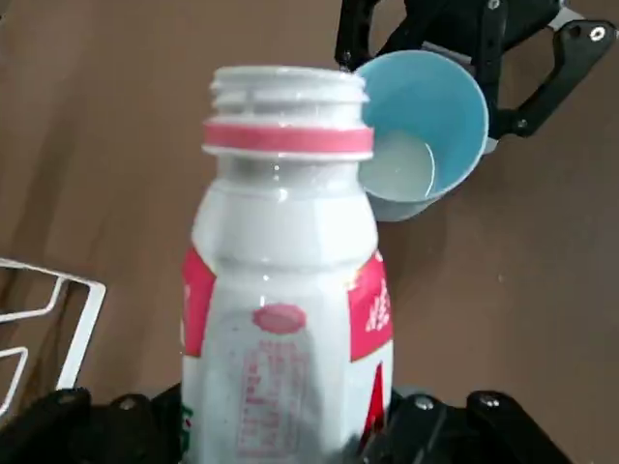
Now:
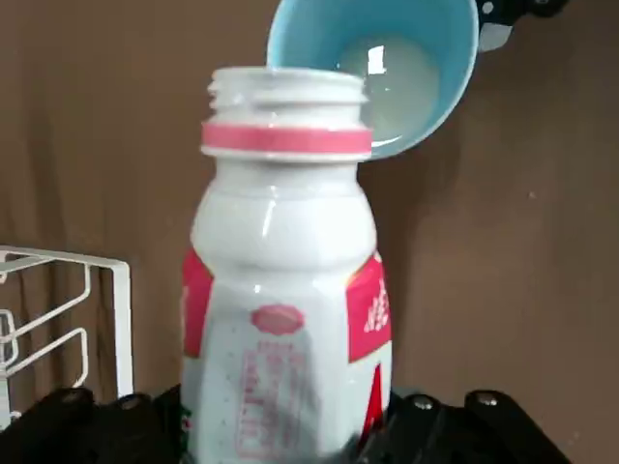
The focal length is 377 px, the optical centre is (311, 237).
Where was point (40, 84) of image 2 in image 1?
[81, 107]
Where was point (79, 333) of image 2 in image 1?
[20, 353]
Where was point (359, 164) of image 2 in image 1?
hidden
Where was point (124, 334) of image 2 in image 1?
[75, 361]
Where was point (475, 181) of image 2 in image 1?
[455, 259]
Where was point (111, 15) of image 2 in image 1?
[170, 72]
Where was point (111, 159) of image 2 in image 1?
[127, 182]
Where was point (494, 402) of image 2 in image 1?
on the gripper
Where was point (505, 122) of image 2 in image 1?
[480, 216]
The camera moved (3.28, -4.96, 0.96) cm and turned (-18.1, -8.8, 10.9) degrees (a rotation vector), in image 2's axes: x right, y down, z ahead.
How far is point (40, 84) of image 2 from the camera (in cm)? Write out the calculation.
Match in image 1: (81, 107)
Lens distortion: small
With the camera's turn undone = (81, 107) rotated by (18.1, 8.8, -10.9) degrees = (94, 20)
Parallax in y = 20 - 84 = -64 px
Pixels from centre = 20 - 237 = -217 px
Depth = (focal length × move down - pixels from centre × move ahead) / parallax = (377 × (-4.96) - (-217) × 0.96) / (-64) = (-1869.92 - (-208.32)) / (-64) = -1661.6 / (-64) = 26.0 cm
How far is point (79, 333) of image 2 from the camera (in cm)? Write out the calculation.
Match in image 1: (20, 353)
Lens distortion: small
With the camera's turn undone = (20, 353) rotated by (18.1, 8.8, -10.9) degrees = (129, 266)
Parallax in y = 266 - 333 = -67 px
Pixels from centre = 266 - 237 = 29 px
Depth = (focal length × move down - pixels from centre × move ahead) / parallax = (377 × (-4.96) - 29 × 0.96) / (-67) = (-1869.92 - 27.84) / (-67) = -1897.76 / (-67) = 28.3 cm
